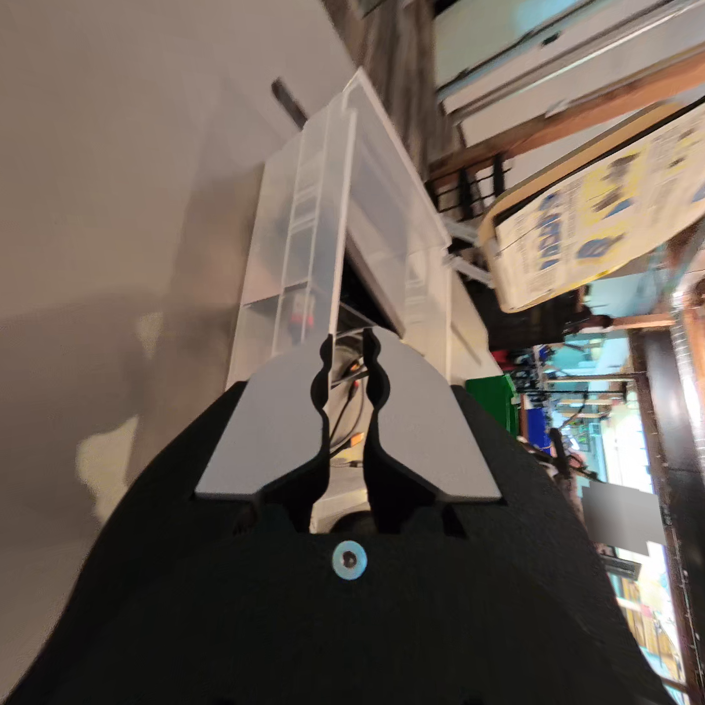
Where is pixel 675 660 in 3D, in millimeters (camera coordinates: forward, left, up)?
(4471, -4876, -4649)

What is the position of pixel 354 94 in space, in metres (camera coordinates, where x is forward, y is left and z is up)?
(0.202, -0.001, 0.176)

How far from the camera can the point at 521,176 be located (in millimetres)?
4818

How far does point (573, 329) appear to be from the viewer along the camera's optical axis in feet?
10.880

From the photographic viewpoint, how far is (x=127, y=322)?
0.164 metres

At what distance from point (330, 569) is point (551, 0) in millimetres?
4857

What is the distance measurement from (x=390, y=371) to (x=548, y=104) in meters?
5.337

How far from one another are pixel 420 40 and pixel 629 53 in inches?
90.77

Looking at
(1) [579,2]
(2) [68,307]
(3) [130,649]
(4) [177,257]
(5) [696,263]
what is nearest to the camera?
(3) [130,649]

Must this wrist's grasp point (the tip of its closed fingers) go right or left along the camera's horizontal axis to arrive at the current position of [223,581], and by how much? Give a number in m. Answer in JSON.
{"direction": "left", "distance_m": 0.019}

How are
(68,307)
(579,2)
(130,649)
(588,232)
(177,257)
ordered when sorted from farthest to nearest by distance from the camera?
(579,2), (588,232), (177,257), (68,307), (130,649)

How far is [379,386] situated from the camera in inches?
3.82

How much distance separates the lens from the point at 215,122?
0.712 ft

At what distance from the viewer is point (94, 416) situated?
14.9cm

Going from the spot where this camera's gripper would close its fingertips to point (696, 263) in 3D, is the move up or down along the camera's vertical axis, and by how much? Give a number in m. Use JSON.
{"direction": "up", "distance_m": 1.238}

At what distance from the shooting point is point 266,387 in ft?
0.303

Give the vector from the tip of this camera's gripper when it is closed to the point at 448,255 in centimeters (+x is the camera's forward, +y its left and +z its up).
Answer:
(52.2, -21.7, 20.9)

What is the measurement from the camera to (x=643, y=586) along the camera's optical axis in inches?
193.51

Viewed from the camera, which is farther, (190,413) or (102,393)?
(190,413)

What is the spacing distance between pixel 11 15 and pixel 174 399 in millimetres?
193

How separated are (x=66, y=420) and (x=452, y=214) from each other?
427.0 centimetres

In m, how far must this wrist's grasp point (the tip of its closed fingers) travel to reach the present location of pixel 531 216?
0.405

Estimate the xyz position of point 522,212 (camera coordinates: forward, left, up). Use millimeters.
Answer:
(398, -229, 189)

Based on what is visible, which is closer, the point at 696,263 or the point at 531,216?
the point at 531,216

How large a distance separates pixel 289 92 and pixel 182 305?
0.246 meters

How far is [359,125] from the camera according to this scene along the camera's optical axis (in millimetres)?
222

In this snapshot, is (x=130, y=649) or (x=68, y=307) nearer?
(x=130, y=649)
